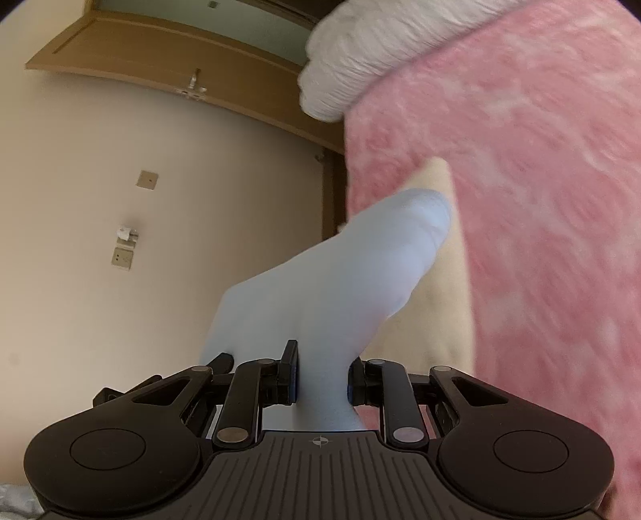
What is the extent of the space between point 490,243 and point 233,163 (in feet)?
4.16

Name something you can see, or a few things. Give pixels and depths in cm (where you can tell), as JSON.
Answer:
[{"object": "pale-blue cloth", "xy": [333, 288]}, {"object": "pink blanket", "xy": [542, 200], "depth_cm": 29.2}, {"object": "beige wall", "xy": [120, 300], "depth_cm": 93.1}]

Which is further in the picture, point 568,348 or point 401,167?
point 401,167

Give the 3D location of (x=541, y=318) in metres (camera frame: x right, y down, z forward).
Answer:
(0.250, 0.063, 0.267)

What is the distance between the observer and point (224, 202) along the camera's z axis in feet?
4.20

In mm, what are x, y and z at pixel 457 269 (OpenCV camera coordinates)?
(167, 10, 338)

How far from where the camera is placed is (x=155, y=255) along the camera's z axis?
1049 millimetres

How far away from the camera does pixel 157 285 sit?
1030mm

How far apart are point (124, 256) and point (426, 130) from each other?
3.551 feet

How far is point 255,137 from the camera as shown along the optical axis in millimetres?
1455

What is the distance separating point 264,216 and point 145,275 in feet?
2.02

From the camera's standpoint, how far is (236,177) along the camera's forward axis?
1.34 m

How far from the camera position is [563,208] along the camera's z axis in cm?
26.5

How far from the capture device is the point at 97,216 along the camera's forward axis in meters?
0.93

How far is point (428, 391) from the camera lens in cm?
8.2

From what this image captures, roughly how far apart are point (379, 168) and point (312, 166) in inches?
44.26

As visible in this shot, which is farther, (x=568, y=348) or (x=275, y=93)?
(x=275, y=93)

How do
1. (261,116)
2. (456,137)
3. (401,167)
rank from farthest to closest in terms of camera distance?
1. (261,116)
2. (401,167)
3. (456,137)
